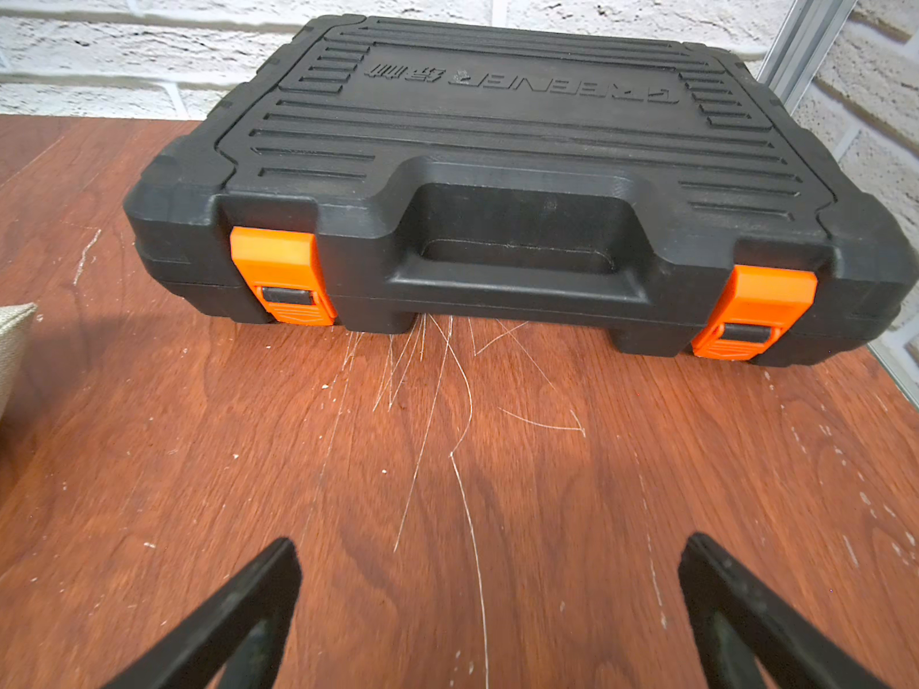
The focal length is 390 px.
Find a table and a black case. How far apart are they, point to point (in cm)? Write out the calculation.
Table: at (557, 477), depth ≈ 17.6 cm
Black case: at (497, 148), depth ≈ 19.5 cm
Gap in the image plane ≈ 15.1 cm
Depth gap = 19.5 - 17.6 = 1.9 cm
Total distance = √(gap in the image plane² + depth gap²) = √(15.1² + 1.9²) = 15.2 cm
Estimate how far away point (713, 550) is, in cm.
8.2
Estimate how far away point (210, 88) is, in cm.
37.2
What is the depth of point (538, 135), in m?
0.207
